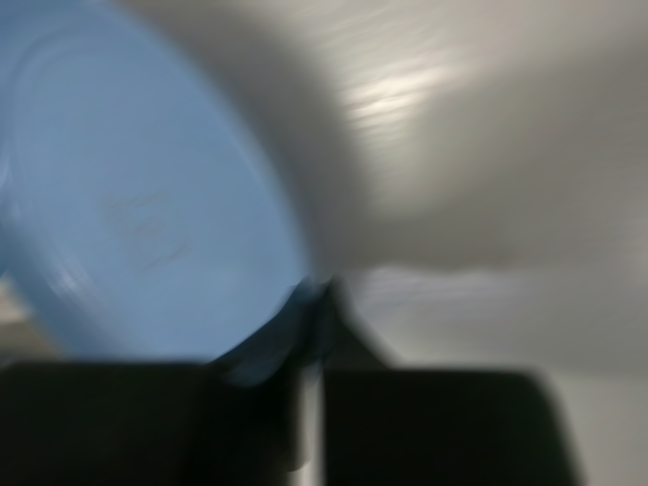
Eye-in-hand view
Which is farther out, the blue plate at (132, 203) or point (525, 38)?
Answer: The blue plate at (132, 203)
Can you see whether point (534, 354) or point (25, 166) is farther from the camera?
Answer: Point (25, 166)
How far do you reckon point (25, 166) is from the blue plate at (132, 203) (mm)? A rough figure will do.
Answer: About 69 mm
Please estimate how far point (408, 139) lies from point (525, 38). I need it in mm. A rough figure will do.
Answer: About 42 mm
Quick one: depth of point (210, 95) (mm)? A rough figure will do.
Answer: About 130 mm
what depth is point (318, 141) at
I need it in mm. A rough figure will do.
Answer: About 142 mm
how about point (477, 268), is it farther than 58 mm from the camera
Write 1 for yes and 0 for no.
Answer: 1
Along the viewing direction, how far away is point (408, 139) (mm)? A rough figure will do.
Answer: About 130 mm
